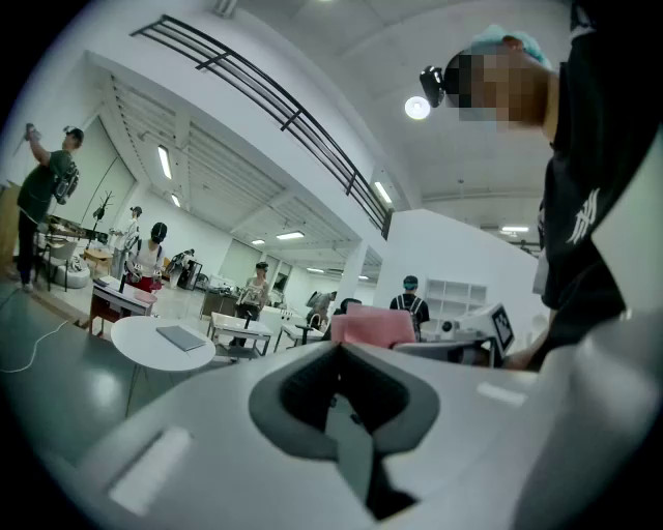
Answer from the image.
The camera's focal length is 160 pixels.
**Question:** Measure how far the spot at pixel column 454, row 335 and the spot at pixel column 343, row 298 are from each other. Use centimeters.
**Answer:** ~281 centimeters

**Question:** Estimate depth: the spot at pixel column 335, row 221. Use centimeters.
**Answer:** Maybe 270 centimeters.

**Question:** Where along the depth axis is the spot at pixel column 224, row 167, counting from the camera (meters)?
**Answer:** That's 2.23 meters.

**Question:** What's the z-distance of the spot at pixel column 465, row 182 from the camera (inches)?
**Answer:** It's about 161 inches away.

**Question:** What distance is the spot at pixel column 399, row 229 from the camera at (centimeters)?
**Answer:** 379 centimeters from the camera.

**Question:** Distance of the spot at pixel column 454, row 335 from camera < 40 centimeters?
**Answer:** yes

